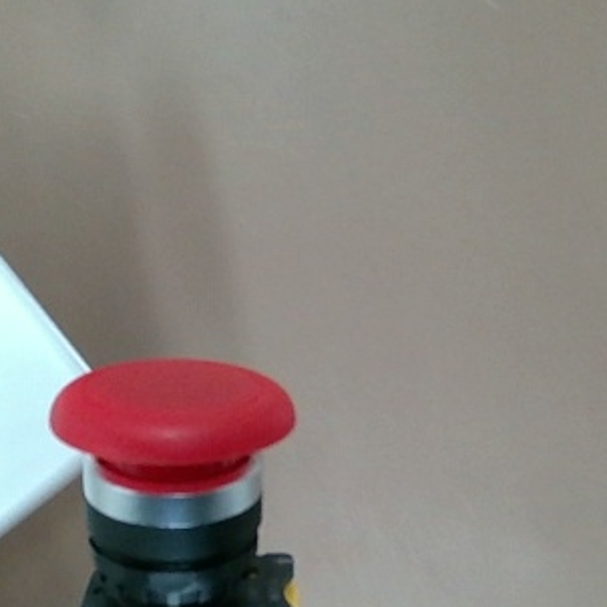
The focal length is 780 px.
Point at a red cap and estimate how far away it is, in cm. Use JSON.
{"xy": [167, 425], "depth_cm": 12.1}
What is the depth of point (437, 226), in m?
0.454
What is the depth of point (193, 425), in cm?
12.1
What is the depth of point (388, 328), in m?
0.446
